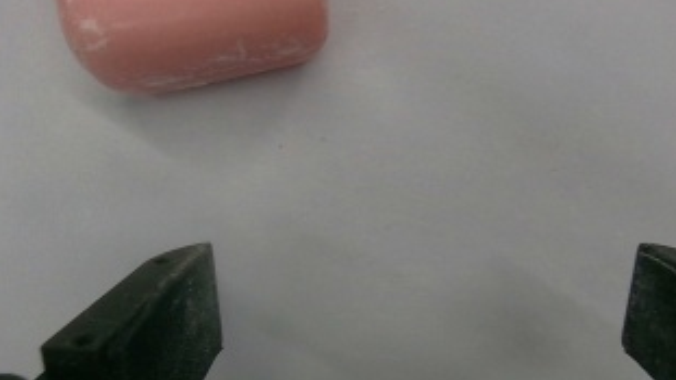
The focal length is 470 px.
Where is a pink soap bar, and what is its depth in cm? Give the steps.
Pixel: (190, 31)
Endpoints: (66, 36), (324, 36)
Span in the image = 324 - 66 = 258 px
Actual span ≈ 5.0 cm
Distance from the camera = focal length * actual span / span in the image = 470 * 5.0 / 258 = 9.1 cm
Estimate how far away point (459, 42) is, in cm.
12.3
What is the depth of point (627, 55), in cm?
12.9
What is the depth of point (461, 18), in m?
0.124
